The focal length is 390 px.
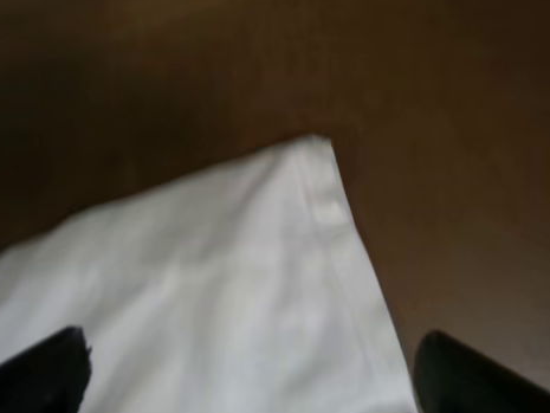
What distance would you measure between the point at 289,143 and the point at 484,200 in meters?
0.112

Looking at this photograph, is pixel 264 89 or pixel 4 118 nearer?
pixel 264 89

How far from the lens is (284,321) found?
221 mm

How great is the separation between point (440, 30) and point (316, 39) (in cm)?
7.1

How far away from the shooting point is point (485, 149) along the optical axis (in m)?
0.217

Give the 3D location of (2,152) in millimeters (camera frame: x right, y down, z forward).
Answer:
(-189, -38, 254)

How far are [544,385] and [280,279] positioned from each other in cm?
14.5

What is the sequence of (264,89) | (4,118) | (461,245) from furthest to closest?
1. (4,118)
2. (264,89)
3. (461,245)

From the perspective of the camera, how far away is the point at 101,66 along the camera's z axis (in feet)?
0.819

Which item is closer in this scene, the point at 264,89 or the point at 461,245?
the point at 461,245

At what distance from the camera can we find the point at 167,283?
0.759 ft

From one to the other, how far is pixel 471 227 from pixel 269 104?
0.439ft

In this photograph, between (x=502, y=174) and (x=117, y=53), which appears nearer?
(x=502, y=174)

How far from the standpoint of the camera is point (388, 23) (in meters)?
0.229

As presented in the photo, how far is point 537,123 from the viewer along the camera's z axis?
0.215 m

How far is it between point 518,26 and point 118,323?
0.290m

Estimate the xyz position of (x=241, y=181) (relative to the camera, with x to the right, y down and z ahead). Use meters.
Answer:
(-0.020, -0.015, 0.231)

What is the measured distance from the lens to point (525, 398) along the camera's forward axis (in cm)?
6.4

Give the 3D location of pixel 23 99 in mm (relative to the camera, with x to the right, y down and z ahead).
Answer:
(-175, -74, 255)

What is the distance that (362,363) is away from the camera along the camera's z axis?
0.214 m

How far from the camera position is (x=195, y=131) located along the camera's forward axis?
23.8 cm

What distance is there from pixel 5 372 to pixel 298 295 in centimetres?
17.0

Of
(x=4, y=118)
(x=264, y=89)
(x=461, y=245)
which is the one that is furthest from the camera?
(x=4, y=118)
